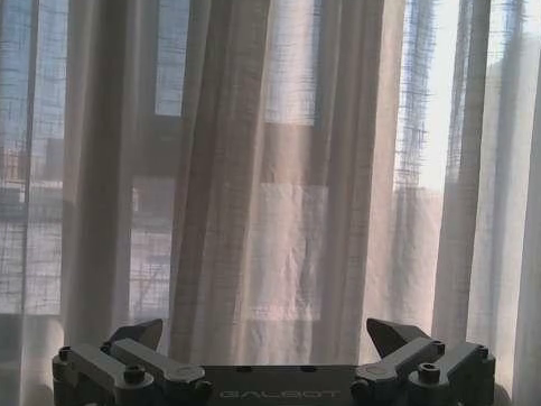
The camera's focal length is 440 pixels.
camera to the spot at (x=196, y=277) distance pls
(Unit: centimeters) Round it.

74 centimetres

Compute the depth of the curtains seen at (x=253, y=153) in camera coordinates. (Unit: centimeters) Round it.

76 centimetres

Need depth of the bunched beige folds seen at (x=221, y=153) from the camera. (Unit: centimeters) Round it.

75 centimetres

